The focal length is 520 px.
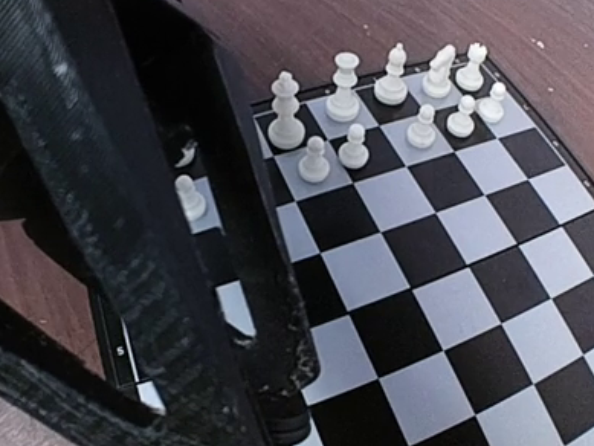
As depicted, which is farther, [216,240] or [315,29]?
[315,29]

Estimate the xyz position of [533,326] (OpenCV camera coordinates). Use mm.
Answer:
(110, 47, 220)

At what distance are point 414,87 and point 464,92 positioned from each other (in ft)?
0.109

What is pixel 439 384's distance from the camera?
0.676 ft

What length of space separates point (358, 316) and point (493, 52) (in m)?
0.244

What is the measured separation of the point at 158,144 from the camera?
0.063m

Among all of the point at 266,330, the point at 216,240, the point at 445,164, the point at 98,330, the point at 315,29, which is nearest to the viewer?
the point at 266,330

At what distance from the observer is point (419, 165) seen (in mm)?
271

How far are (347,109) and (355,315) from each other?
4.68 inches

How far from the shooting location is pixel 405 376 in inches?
8.18

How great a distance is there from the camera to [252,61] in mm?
341

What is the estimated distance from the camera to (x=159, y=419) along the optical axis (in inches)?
2.63

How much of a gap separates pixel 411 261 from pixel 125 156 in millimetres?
199

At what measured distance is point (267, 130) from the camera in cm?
27.6

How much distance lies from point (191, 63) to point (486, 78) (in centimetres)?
26.2

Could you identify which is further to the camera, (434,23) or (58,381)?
(434,23)

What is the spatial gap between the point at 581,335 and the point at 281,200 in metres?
0.161

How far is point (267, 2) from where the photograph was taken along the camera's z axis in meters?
0.382

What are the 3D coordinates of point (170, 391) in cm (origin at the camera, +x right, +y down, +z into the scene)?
(-1.6, 2.2, 6.3)

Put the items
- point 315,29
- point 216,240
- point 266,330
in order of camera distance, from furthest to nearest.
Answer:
point 315,29 > point 216,240 > point 266,330

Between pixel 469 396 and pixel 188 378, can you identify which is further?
pixel 469 396

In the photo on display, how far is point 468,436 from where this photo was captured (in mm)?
193

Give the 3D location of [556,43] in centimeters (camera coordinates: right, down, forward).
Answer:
(21.3, -14.2, 36.8)
